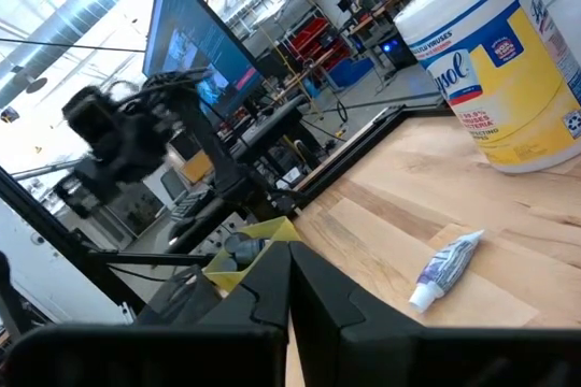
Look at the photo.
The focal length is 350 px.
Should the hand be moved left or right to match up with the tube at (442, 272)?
right
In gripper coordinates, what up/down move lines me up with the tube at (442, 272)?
down: 12 centimetres
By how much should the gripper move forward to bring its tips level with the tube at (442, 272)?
18 centimetres
